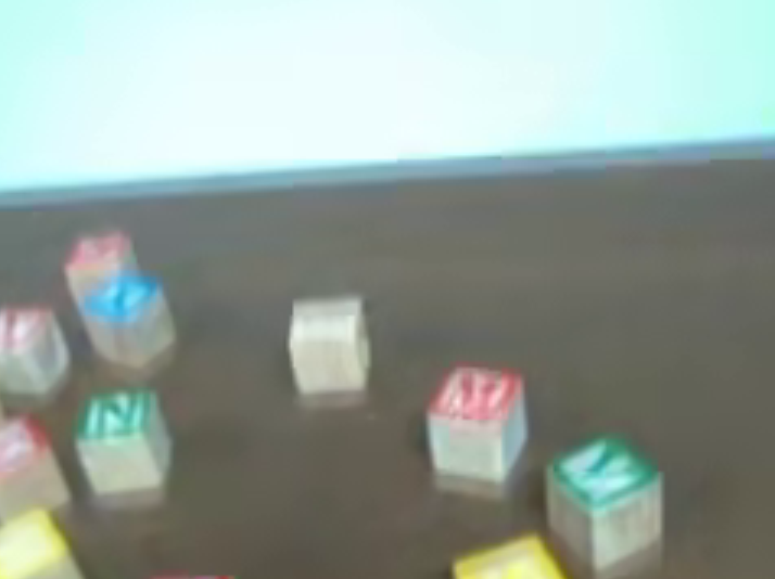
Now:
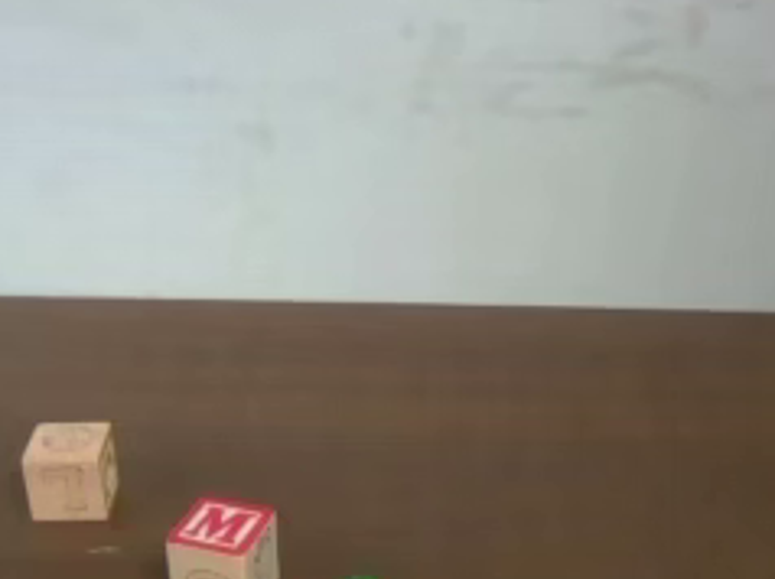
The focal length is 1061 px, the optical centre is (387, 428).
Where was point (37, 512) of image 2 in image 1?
[304, 385]
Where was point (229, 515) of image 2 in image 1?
[480, 384]
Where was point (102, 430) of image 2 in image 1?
[354, 305]
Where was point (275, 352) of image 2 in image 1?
[497, 216]
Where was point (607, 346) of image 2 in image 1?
out of view
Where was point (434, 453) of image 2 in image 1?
[661, 310]
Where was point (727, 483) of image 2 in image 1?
out of view
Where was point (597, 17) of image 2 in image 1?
out of view
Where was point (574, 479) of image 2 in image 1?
out of view
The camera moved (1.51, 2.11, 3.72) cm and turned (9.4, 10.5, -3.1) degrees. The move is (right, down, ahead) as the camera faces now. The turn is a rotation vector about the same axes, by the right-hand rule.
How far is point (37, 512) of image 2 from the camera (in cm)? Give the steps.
Same point in image 1: (304, 385)
Lens distortion: small
Without the rotation = (304, 385) rotated by (-9.4, -10.5, 3.1) degrees = (99, 552)
Disparity in x = 99 − 37 = 62 px
Pixels from centre = 99 − 387 = -288 px
Depth = (focal length × move right − pixels from centre × move ahead) ÷ disparity = (1061 × 1.51 − (-288) × 3.72) ÷ 62 = (1602.11 − (-1071.36)) ÷ 62 = 2673.47 ÷ 62 = 43.1 cm
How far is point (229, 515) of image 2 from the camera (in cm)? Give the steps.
Same point in image 1: (480, 384)
Lens distortion: small
Without the rotation = (480, 384) rotated by (-9.4, -10.5, 3.1) degrees = (282, 559)
Disparity in x = 282 − 229 = 53 px
Pixels from centre = 282 − 387 = -105 px
Depth = (focal length × move right − pixels from centre × move ahead) ÷ disparity = (1061 × 1.51 − (-105) × 3.72) ÷ 53 = (1602.11 − (-390.6)) ÷ 53 = 1992.71 ÷ 53 = 37.6 cm
